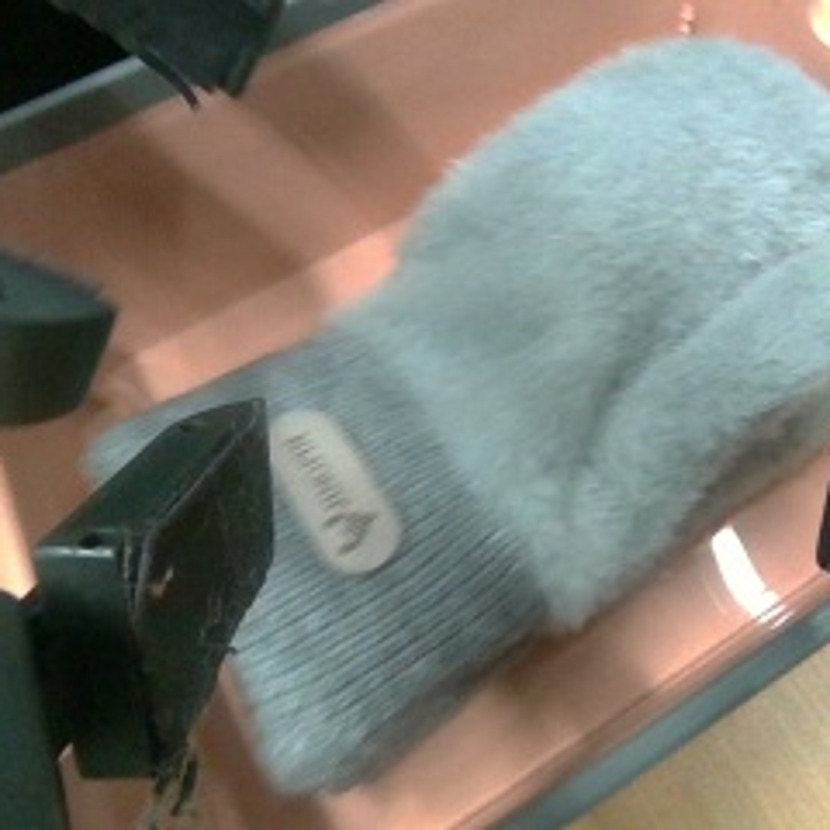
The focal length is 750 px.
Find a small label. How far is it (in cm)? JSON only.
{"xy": [323, 475], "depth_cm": 14.9}
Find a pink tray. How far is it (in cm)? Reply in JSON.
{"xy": [226, 209], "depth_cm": 22.9}
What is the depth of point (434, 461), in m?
0.154
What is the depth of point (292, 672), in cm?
13.3
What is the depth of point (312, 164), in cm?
23.3
